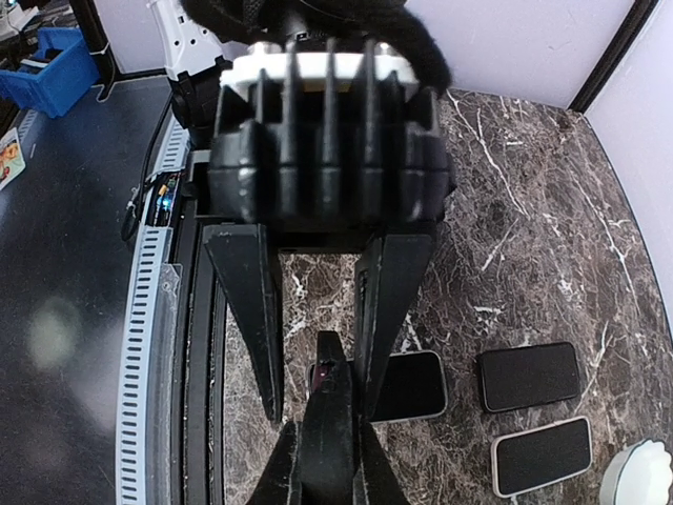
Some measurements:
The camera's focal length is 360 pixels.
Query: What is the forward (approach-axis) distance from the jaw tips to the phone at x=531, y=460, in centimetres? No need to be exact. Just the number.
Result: 13
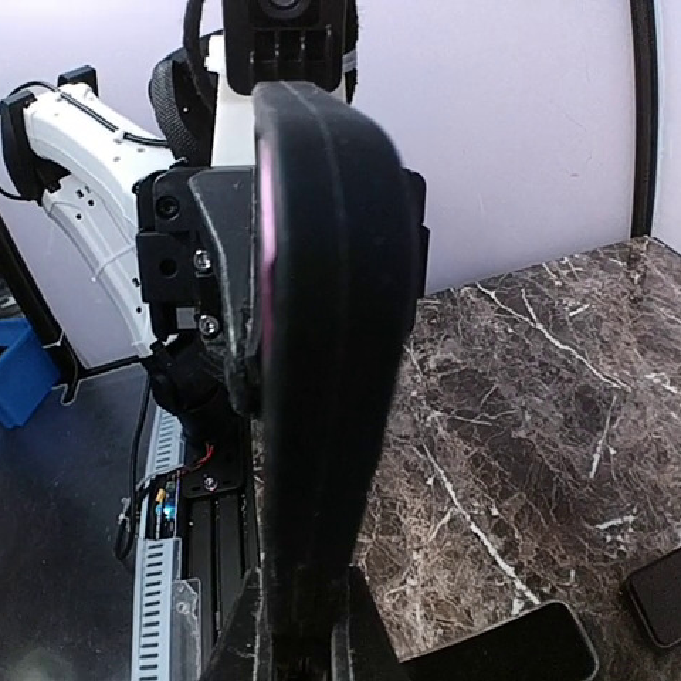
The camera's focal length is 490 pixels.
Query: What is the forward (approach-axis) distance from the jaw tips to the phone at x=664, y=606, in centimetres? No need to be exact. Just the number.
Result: 9
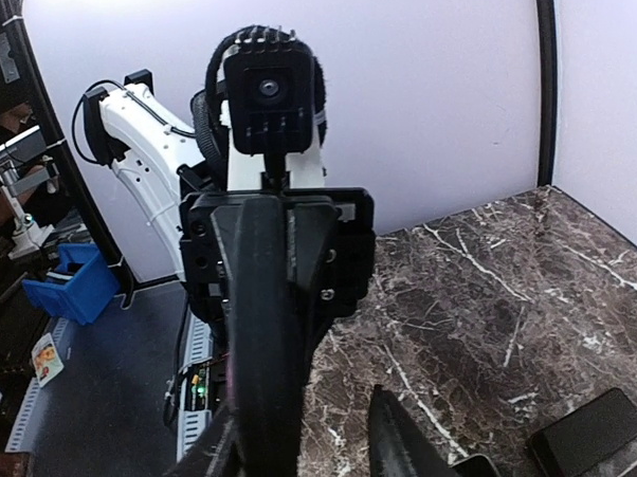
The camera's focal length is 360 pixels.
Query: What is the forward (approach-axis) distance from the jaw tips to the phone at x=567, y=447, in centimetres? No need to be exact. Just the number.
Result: 8
